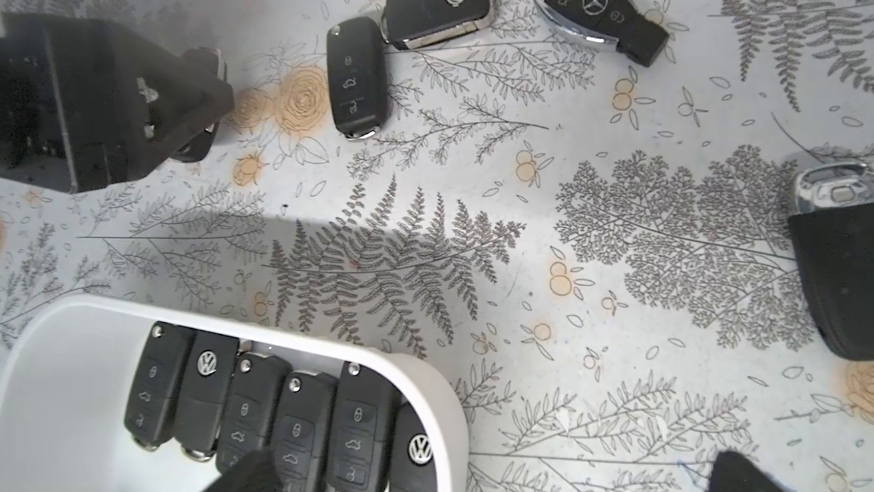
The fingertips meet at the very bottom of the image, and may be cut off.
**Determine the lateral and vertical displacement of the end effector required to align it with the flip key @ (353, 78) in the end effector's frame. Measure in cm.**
Left by 8.2 cm and up by 4.1 cm.

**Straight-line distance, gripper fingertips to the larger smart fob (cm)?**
Approx. 18.3 cm.

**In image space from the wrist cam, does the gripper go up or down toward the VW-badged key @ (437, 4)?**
Up.

